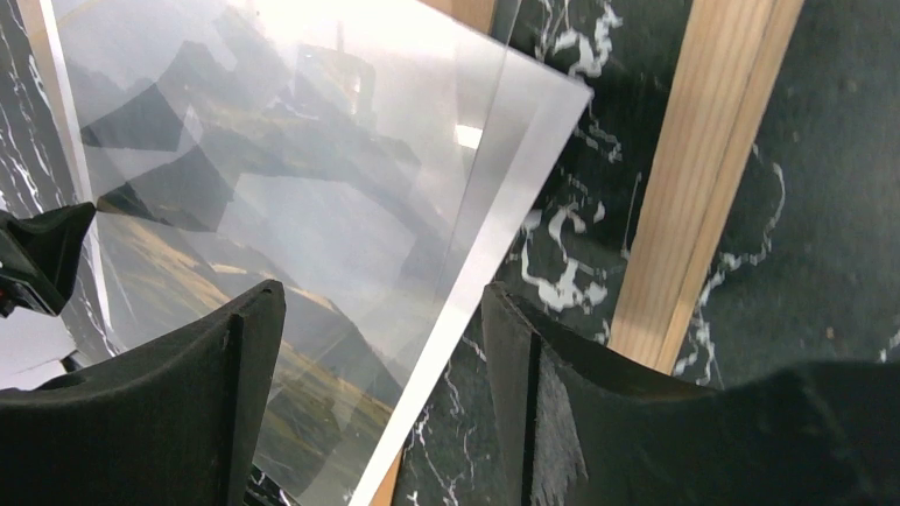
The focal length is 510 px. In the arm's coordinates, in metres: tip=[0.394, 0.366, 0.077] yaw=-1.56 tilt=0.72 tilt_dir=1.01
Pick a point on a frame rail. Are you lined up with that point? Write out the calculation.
Frame rail: pixel (716, 145)
Spot straight below the gripper: (465, 224)
Error right in the image ≈ 0.071 m
Error up in the image ≈ 0.048 m
Image right, in the arm's axes = (cos(yaw), sin(yaw)) = (cos(-1.56), sin(-1.56)) = (0.011, -1.000)
Image up, in the arm's axes = (-sin(yaw), cos(yaw)) = (1.000, 0.011)
Move = error right × image right + error up × image up = 0.071 × (0.011, -1.000) + 0.048 × (1.000, 0.011) = (0.049, -0.070) m
New position = tip + move = (0.394, 0.366) + (0.049, -0.070) = (0.443, 0.296) m
Length of the move = √(0.049² + (-0.070)²) = 0.085 m
Lined up (within 0.02 m)? 0.085 ≥ 0.02, so no
